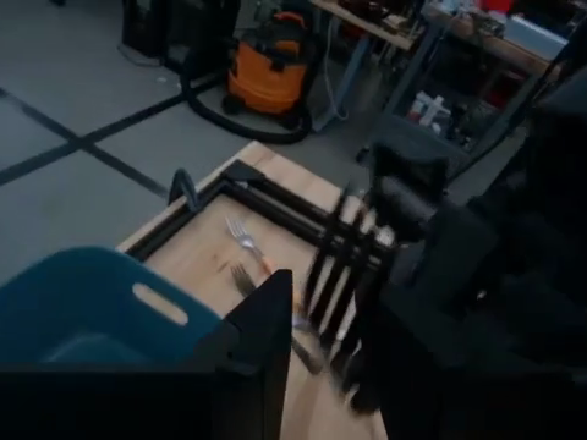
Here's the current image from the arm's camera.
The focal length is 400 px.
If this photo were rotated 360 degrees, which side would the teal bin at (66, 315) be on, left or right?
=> left
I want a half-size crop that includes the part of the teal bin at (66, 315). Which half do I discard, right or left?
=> right
